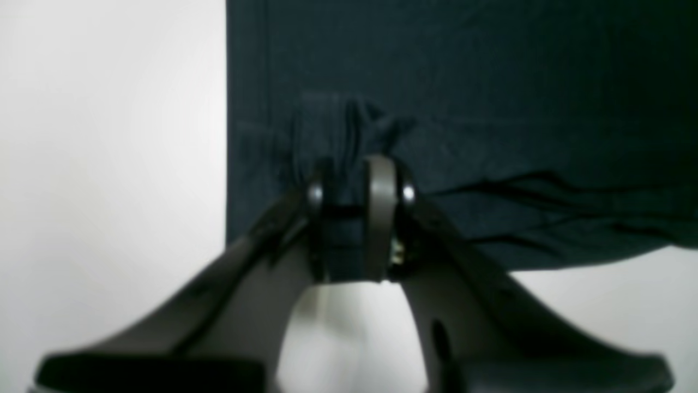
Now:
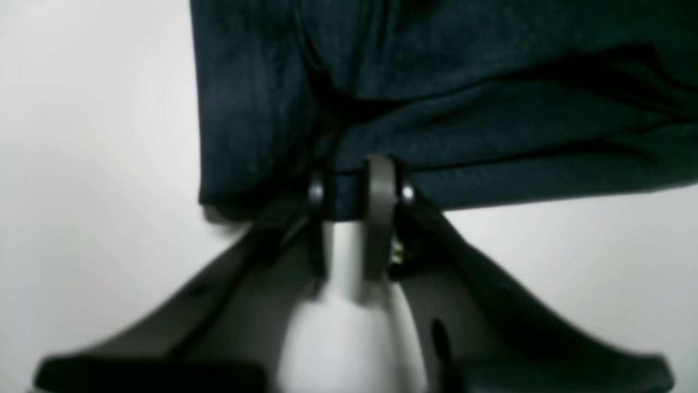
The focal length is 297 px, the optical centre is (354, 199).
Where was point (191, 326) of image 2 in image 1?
on the gripper
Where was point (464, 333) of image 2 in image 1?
on the gripper
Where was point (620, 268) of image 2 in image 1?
hidden
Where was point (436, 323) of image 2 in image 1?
on the gripper
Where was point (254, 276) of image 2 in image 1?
on the gripper
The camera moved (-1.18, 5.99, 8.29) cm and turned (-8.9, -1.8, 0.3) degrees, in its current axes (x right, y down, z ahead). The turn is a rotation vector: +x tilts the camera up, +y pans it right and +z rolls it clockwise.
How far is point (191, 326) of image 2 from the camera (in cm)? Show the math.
Match in image 1: it moves with the camera, so can't triangulate
Depth by eye ≈ 5.2 cm
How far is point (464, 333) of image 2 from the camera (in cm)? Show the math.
Match in image 1: it moves with the camera, so can't triangulate
Depth by eye ≈ 6.5 cm
